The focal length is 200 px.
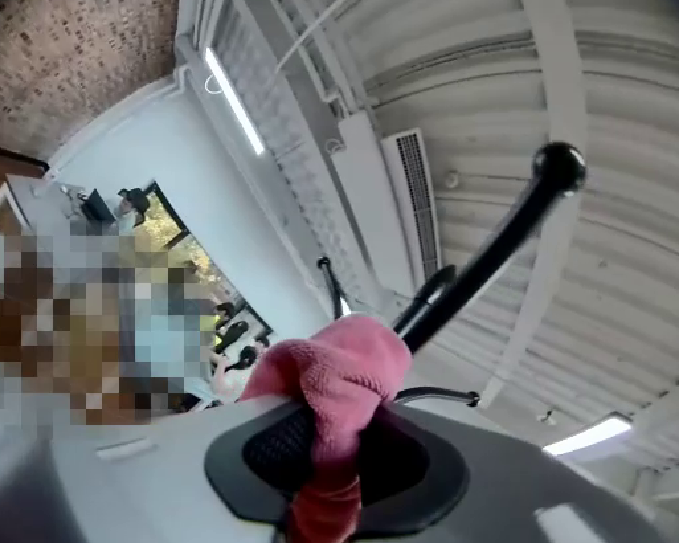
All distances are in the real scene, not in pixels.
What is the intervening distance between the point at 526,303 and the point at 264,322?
159.02 inches

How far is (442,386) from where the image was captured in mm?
2558

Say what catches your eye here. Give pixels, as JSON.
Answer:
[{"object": "cloth", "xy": [326, 394]}]

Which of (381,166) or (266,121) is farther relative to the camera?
(266,121)

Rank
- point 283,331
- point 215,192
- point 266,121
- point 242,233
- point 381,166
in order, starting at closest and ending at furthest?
1. point 381,166
2. point 266,121
3. point 215,192
4. point 242,233
5. point 283,331

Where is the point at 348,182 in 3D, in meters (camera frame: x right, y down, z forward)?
(0.075, -0.729, 1.574)

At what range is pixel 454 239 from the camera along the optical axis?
1521mm

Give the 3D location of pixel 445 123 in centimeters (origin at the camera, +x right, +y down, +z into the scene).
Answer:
(65.4, -93.6, 102.8)

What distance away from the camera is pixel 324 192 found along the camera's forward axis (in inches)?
99.64

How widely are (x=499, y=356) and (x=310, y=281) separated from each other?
2932mm

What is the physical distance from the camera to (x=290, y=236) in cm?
300.5

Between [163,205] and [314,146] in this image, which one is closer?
[314,146]

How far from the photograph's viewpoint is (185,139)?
88.69 inches

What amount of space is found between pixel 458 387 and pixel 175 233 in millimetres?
4988

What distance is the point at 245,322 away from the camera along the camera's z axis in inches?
137.91

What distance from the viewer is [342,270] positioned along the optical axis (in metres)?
3.711

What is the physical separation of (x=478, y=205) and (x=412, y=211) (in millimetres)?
480

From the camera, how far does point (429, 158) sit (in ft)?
4.152
